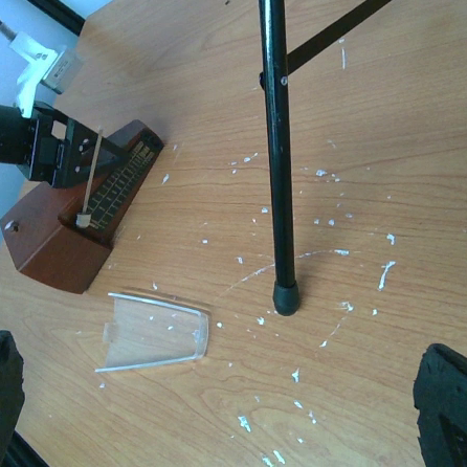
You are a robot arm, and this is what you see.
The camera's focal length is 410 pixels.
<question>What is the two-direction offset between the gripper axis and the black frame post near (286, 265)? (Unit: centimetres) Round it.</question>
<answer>It's 4 centimetres right and 8 centimetres down.</answer>
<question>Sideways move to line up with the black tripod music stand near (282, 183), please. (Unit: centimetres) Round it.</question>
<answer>It's 4 centimetres right.</answer>
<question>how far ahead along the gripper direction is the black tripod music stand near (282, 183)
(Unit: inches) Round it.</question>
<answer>I'd say 6 inches.</answer>
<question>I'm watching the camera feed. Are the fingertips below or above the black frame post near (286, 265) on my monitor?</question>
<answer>In the camera image, the fingertips are below the black frame post near (286, 265).</answer>
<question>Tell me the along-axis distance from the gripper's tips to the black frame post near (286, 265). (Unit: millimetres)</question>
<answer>I'd say 155 millimetres.</answer>
